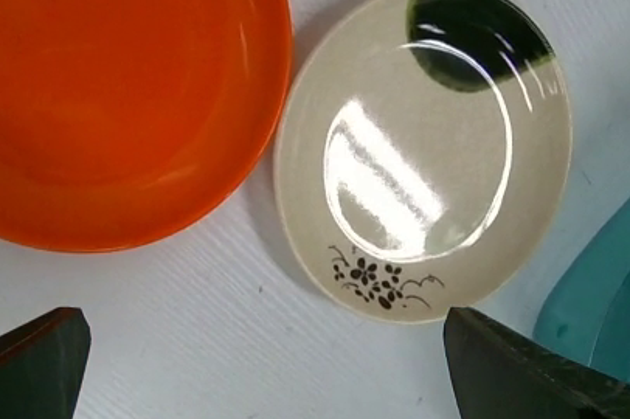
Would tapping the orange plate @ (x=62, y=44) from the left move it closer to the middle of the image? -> yes
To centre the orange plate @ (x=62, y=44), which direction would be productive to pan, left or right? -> left
